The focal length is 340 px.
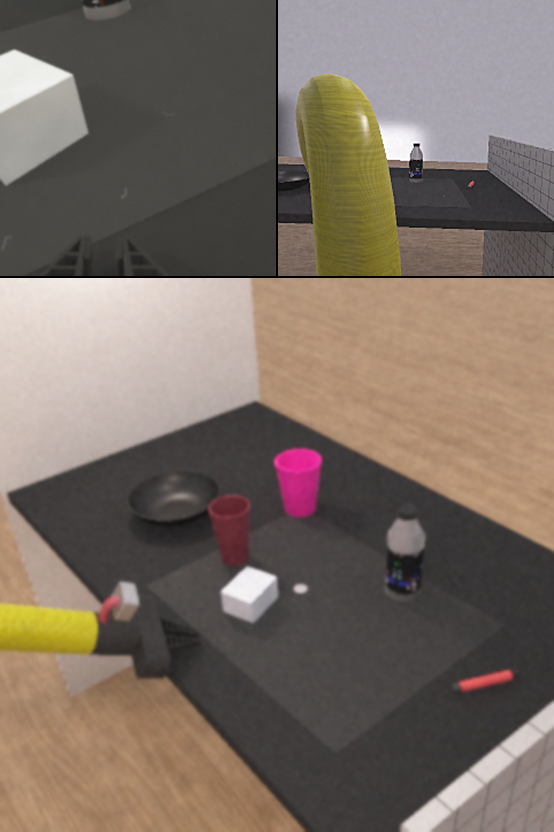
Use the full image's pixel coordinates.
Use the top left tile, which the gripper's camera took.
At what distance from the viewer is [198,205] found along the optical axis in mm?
166

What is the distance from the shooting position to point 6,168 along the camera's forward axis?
7.36 inches

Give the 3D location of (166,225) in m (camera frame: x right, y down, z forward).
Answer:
(0.012, 0.039, 0.160)

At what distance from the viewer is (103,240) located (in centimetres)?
15.7

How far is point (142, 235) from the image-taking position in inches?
6.17

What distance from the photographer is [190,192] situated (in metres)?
0.172

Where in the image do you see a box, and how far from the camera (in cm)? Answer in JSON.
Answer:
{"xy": [14, 112], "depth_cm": 17.7}

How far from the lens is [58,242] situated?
0.517ft

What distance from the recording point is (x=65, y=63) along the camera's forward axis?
317 millimetres

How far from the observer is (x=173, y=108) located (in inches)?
9.13

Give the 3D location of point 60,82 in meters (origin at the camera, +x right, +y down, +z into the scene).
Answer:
(-0.044, -0.032, 0.190)
